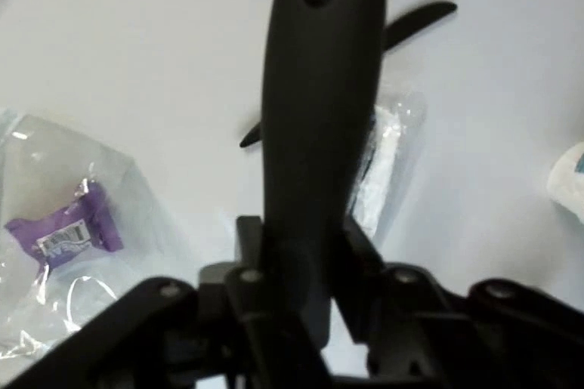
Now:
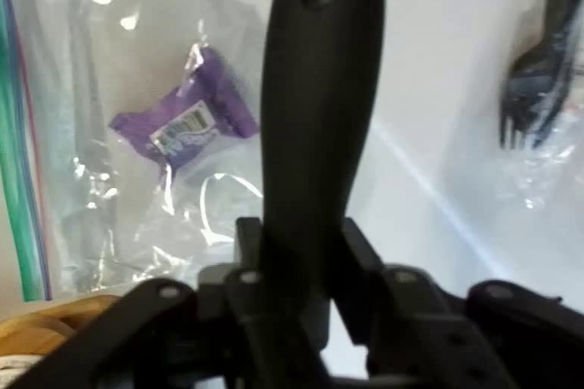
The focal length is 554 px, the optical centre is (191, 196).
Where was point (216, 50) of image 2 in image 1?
[100, 185]
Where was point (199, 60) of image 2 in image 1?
[85, 190]
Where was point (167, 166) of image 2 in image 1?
[46, 265]
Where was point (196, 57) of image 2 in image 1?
[84, 187]
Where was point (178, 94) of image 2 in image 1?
[65, 212]
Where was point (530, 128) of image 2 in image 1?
hidden
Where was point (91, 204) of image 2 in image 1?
out of view
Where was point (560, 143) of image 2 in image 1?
hidden
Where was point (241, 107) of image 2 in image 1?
[112, 228]
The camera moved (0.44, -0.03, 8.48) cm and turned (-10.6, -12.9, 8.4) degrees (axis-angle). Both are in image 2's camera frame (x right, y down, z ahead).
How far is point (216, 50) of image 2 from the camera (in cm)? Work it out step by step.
In image 1: (100, 185)
Lens distortion: small
Corrected for the turn = (100, 185) rotated by (10.6, 12.9, -8.4) degrees = (217, 86)
Parallax in y = 86 - 50 = 36 px
Pixels from centre = 86 - 196 = -110 px
Depth = (focal length * move down - pixels from centre * move ahead) / parallax = (554 * (-0.03) - (-110) * 8.48) / 36 = (-16.62 - (-932.8)) / 36 = 916.18 / 36 = 25.4 cm
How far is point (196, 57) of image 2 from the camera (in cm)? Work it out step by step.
In image 1: (84, 187)
Lens distortion: small
Corrected for the turn = (84, 187) rotated by (10.6, 12.9, -8.4) degrees = (201, 91)
Parallax in y = 91 - 57 = 34 px
Pixels from centre = 91 - 196 = -105 px
Depth = (focal length * move down - pixels from centre * move ahead) / parallax = (554 * (-0.03) - (-105) * 8.48) / 34 = (-16.62 - (-890.4)) / 34 = 873.78 / 34 = 25.7 cm
